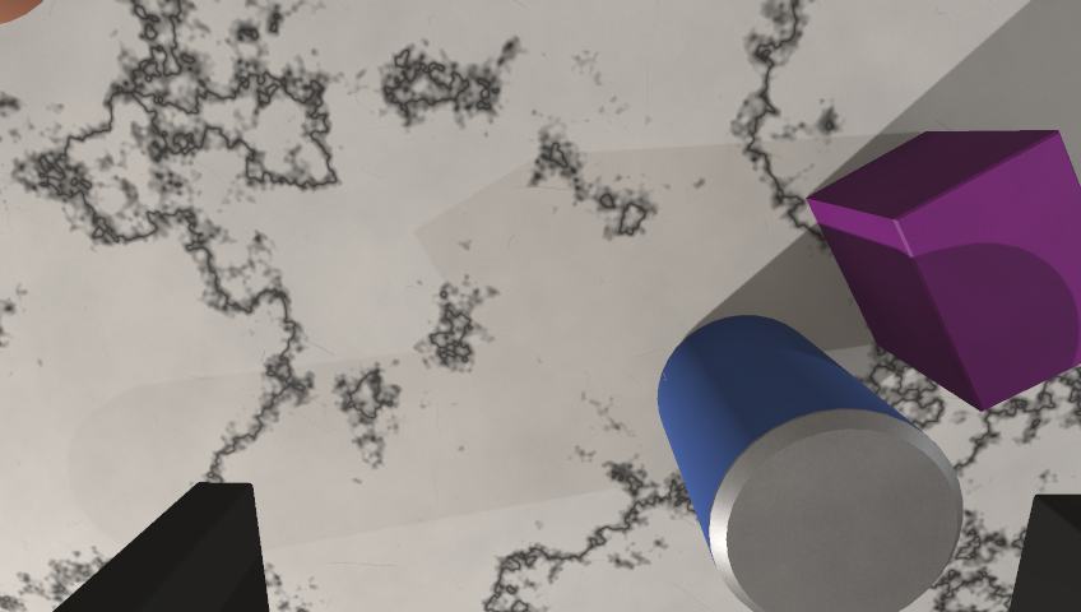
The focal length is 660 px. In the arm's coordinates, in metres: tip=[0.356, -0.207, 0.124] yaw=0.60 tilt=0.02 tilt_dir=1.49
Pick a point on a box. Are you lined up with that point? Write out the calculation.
Box: at (965, 256)
Spot straight below the gripper: (579, 272)
Gap right in the picture ≈ 0.118 m
Gap up in the picture ≈ 0.020 m
Picture right, in the arm's axes = (cos(yaw), sin(yaw)) = (cos(0.60), sin(0.60)) = (0.825, 0.565)
Picture up, in the arm's axes = (-sin(yaw), cos(yaw)) = (-0.565, 0.825)
Move = gap right × picture right + gap up × picture up = 0.118 × (0.825, 0.565) + 0.020 × (-0.565, 0.825) = (0.086, 0.083) m
New position = tip + move = (0.356, -0.207) + (0.086, 0.083) = (0.442, -0.124) m
Distance to move = √(0.086² + 0.083²) = 0.120 m
Lined up (within 0.02 m)? 0.120 ≥ 0.02, so no
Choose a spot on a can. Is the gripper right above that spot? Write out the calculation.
Can: at (805, 473)
Spot straight below the gripper: (579, 272)
Gap right in the picture ≈ 0.060 m
Gap up in the picture ≈ -0.036 m
Picture right, in the arm's axes = (cos(yaw), sin(yaw)) = (cos(0.60), sin(0.60)) = (0.825, 0.565)
Picture up, in the arm's axes = (-sin(yaw), cos(yaw)) = (-0.565, 0.825)
Move = gap right × picture right + gap up × picture up = 0.060 × (0.825, 0.565) + (-0.036) × (-0.565, 0.825) = (0.070, 0.004) m
New position = tip + move = (0.356, -0.207) + (0.070, 0.004) = (0.426, -0.203) m
Distance to move = √(0.070² + 0.004²) = 0.070 m
Lined up (within 0.02 m)? 0.070 ≥ 0.02, so no
